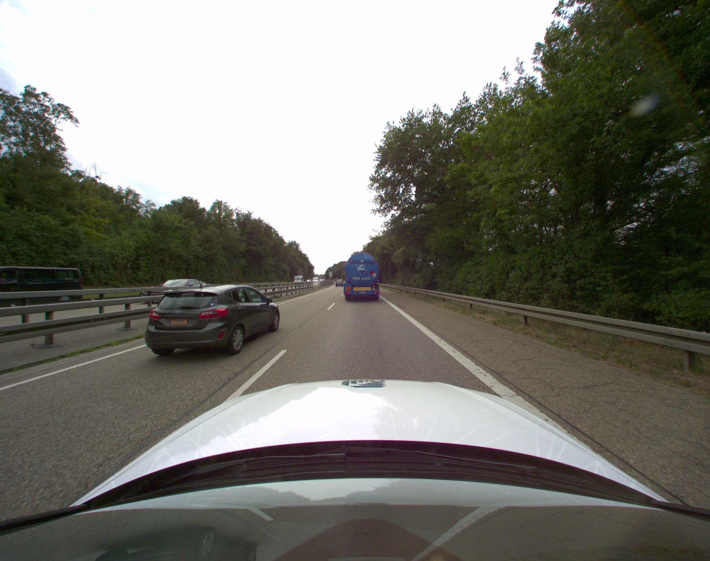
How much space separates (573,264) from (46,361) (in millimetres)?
14155

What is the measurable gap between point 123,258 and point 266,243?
35.6 metres

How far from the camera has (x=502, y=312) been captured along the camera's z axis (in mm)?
10368

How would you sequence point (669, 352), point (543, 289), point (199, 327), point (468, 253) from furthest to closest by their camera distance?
point (468, 253), point (543, 289), point (669, 352), point (199, 327)

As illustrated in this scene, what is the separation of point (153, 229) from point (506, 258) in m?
37.0

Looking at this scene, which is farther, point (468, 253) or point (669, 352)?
point (468, 253)

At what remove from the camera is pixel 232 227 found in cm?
6124

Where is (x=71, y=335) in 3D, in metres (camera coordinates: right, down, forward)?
(-7.57, 1.47, 6.97)

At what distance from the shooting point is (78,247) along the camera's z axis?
25404mm

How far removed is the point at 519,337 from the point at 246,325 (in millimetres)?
6736

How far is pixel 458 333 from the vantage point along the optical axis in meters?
7.47

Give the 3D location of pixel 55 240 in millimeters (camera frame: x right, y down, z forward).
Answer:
(-24120, -3028, 21029)

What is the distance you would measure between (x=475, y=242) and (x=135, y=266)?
3390 centimetres

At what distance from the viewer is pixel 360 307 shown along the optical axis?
566 inches

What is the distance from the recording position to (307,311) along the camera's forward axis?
13.1m

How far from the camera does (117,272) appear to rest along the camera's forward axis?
26655 millimetres

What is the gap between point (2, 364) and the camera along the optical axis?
4838 mm

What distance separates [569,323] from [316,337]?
6.16m

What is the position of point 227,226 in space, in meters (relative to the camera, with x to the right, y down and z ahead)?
(-26.58, -10.33, 53.37)

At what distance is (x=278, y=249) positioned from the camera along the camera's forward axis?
68.3 meters

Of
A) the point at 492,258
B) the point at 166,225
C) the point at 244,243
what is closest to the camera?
the point at 492,258

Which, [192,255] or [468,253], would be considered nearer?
[468,253]

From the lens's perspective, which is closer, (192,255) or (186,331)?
(186,331)
